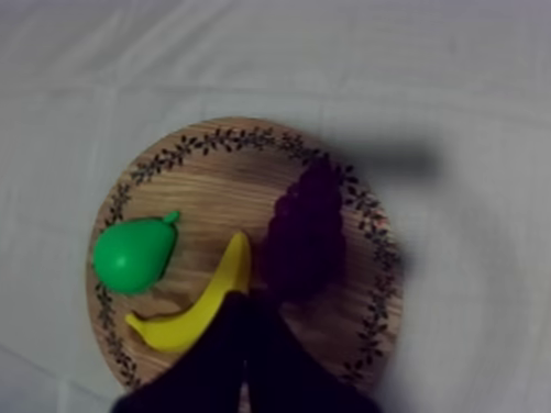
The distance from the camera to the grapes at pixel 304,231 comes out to 0.33m.
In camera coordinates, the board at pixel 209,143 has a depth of 0.39m.
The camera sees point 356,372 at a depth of 0.34m.
